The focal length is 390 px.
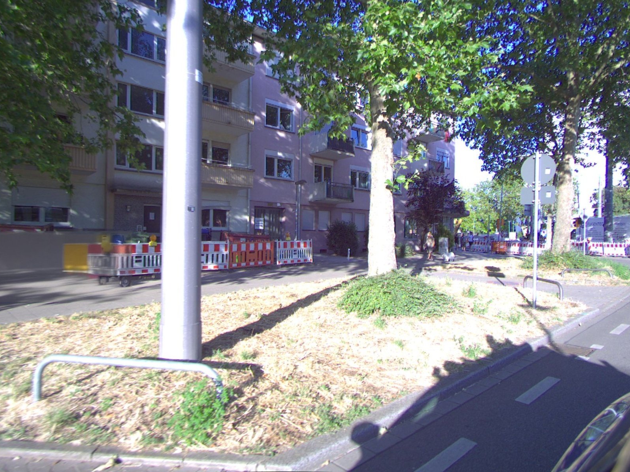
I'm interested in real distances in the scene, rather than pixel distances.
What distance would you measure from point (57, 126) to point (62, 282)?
4.12m

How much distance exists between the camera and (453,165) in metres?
35.3

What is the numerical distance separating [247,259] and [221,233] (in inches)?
97.5

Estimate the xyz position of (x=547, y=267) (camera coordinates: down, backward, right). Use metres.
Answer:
(1.07, -14.48, 8.18)

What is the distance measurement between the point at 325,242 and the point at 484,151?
10280 mm

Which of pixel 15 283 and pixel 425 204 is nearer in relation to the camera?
pixel 15 283

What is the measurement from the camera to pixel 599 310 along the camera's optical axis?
796 centimetres

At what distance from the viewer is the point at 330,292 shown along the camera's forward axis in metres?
8.28

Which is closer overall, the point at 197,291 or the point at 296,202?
the point at 197,291

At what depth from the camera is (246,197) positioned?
67.8ft

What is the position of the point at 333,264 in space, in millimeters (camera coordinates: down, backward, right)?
(1187, -17303, 772)

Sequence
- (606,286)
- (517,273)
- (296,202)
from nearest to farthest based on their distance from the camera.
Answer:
(606,286) < (517,273) < (296,202)

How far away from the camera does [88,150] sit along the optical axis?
28.1ft

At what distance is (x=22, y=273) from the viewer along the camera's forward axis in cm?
1024

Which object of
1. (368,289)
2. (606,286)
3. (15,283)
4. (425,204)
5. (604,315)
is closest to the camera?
(368,289)

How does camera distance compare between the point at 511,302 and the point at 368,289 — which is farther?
the point at 511,302

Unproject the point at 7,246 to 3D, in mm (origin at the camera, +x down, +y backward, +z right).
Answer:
(248, -9488, -7906)

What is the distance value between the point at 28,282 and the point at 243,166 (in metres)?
11.2

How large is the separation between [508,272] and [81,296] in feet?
43.5

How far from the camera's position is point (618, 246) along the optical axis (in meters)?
31.8

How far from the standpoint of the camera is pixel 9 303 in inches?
296

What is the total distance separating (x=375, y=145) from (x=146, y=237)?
13.2 metres

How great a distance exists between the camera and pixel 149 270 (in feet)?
38.4
